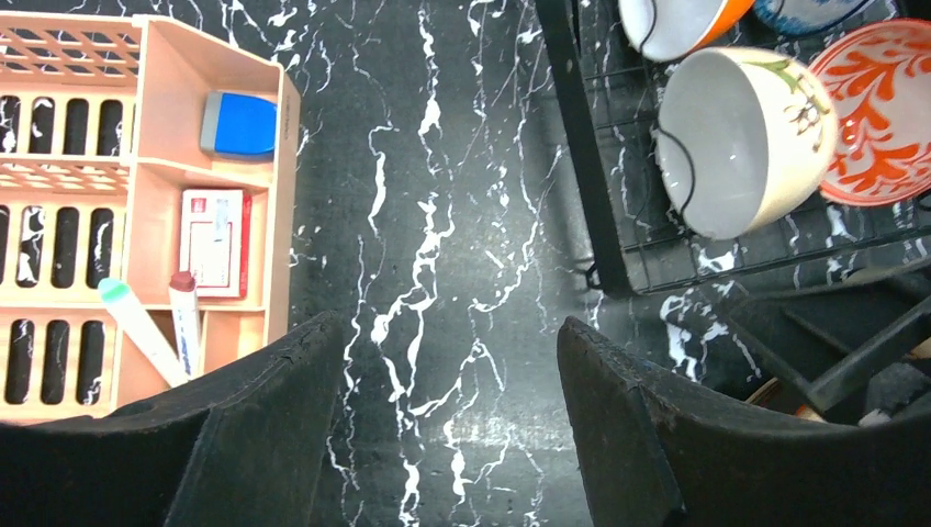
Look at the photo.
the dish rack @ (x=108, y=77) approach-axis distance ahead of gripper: 230 millimeters
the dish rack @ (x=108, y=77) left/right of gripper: left
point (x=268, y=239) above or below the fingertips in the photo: above
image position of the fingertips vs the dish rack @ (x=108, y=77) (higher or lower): lower
